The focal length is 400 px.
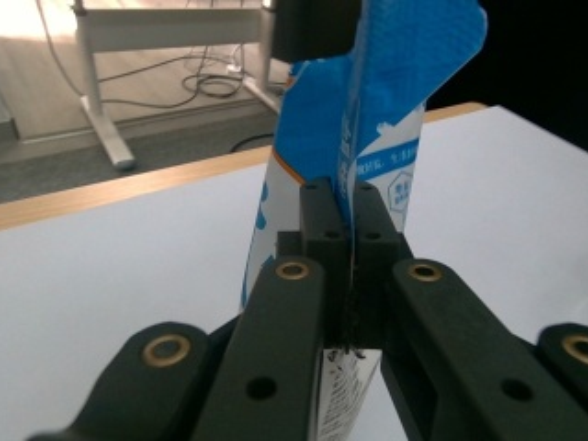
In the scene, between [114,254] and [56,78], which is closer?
[114,254]

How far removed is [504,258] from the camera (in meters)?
0.323

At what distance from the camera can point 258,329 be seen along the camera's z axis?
62 mm

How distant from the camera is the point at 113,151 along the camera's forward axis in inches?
55.11

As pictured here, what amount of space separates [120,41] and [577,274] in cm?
158.0

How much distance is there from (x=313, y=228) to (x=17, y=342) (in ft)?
0.664

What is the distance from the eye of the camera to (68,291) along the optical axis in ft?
0.787

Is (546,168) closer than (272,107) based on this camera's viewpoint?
Yes

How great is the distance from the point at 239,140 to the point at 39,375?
1521 mm

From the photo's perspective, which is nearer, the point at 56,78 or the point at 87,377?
the point at 87,377

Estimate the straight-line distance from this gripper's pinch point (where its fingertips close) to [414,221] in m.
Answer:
0.248

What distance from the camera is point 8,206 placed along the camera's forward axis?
1.016 ft

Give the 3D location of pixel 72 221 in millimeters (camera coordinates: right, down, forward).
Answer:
(-154, 1, 282)

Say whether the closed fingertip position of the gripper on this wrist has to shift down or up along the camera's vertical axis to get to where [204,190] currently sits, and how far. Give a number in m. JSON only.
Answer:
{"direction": "up", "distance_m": 0.027}

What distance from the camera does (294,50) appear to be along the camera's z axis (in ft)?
6.428

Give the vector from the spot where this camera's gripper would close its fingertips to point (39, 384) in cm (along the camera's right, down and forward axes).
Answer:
(-13.8, 7.8, 8.6)

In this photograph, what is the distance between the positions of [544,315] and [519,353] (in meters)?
0.277

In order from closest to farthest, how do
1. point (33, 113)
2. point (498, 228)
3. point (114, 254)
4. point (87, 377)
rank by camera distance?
point (87, 377) < point (114, 254) < point (498, 228) < point (33, 113)

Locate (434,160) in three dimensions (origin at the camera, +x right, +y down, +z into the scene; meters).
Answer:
(0.153, -0.065, 0.427)

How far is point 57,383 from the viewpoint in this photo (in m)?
0.200

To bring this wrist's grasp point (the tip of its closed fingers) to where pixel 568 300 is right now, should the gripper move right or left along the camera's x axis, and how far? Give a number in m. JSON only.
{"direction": "right", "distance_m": 0.197}

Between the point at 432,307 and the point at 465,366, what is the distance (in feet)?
0.046

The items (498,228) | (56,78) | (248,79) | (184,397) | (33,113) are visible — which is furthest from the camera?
(248,79)

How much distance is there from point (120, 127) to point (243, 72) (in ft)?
2.553

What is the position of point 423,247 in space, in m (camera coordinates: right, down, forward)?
(0.105, 0.021, 0.318)

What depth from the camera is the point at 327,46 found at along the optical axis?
1.829 m

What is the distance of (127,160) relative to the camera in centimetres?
137.8
